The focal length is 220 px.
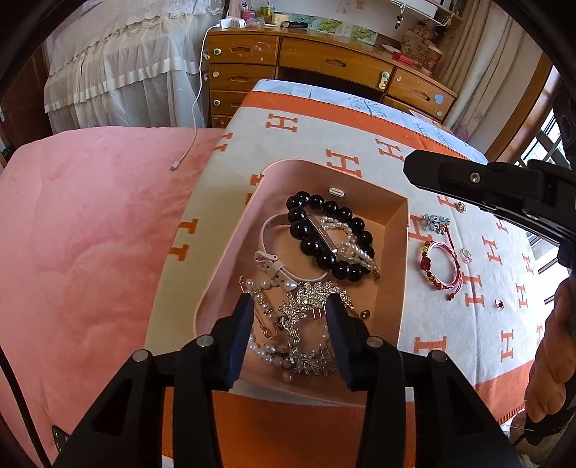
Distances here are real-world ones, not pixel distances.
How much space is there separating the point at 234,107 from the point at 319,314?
114.2 cm

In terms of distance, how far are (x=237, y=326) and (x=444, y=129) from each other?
1039mm

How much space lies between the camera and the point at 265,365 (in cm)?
14.6

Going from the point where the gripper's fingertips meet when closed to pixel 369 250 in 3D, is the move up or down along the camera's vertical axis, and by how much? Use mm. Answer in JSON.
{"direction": "up", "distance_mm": 30}

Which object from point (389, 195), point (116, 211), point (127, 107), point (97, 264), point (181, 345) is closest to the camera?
point (181, 345)

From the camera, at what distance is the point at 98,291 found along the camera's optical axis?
26.3 centimetres

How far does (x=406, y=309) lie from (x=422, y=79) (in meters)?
1.021

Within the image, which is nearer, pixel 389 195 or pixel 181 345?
pixel 181 345

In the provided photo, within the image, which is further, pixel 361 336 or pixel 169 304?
pixel 169 304

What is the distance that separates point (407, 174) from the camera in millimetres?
97

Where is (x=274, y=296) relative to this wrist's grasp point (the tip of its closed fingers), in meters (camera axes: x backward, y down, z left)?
(-0.043, 0.006, 0.010)

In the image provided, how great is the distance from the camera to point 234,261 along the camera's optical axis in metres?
0.161

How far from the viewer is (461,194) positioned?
78 millimetres

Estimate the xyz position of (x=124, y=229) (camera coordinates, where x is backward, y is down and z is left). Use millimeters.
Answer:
(-324, -28, 295)

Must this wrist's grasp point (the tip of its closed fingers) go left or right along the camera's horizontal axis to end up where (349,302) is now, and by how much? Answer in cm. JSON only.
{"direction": "right", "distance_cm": 4.8}

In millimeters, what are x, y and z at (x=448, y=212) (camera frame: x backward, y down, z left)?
(-256, -46, -232)

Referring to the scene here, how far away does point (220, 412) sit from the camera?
12.6 centimetres

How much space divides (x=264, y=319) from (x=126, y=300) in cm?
25.3

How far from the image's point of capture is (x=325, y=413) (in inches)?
5.24

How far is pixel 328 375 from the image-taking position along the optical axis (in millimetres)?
145

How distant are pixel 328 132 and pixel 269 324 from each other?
0.280 meters

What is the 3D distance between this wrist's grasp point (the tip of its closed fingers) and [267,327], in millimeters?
45

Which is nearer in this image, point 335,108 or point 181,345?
point 181,345

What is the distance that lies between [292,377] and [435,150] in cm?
45.5

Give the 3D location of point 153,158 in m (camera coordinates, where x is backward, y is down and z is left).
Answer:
(-0.410, -0.195, 0.302)

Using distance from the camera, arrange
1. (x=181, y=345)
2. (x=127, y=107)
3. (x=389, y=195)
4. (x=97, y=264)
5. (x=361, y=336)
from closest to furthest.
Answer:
(x=361, y=336) < (x=181, y=345) < (x=389, y=195) < (x=97, y=264) < (x=127, y=107)

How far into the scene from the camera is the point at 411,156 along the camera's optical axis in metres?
0.094
